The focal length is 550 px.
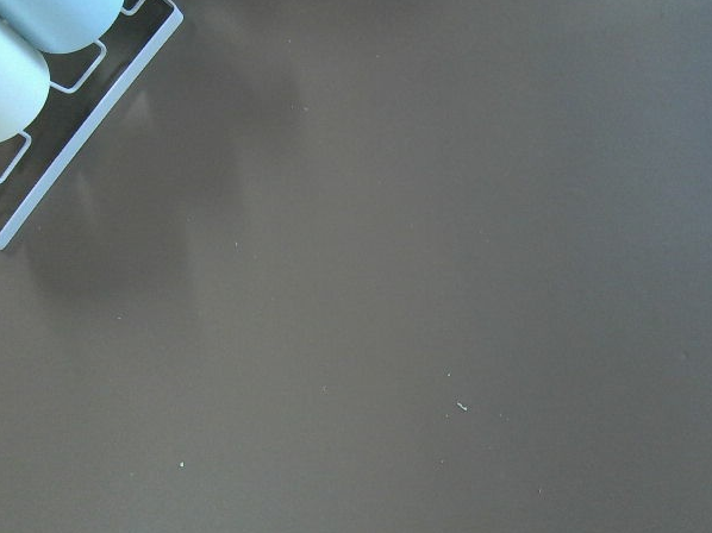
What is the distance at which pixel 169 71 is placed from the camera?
417mm

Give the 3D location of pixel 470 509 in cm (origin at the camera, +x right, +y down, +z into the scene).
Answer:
(8.1, 17.2, 38.8)

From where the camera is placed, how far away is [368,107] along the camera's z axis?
0.41m

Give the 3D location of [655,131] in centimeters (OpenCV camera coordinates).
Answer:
(21.2, -9.6, 39.3)

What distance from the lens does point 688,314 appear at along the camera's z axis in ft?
1.26

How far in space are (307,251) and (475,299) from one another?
0.13 metres

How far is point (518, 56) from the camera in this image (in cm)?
40.1

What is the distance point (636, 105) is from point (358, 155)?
20.0 cm

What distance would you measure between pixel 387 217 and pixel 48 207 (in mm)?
255

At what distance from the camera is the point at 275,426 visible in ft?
1.31

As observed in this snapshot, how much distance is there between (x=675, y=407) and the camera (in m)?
0.38

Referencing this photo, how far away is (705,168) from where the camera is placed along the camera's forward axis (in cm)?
38.9

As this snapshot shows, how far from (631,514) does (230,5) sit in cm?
46.7

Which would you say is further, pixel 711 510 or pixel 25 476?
pixel 25 476

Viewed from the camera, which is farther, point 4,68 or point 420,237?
point 420,237

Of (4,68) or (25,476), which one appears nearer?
(4,68)

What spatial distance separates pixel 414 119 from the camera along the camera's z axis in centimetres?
40.4

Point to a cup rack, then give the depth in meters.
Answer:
[91, 125], 0.413 meters
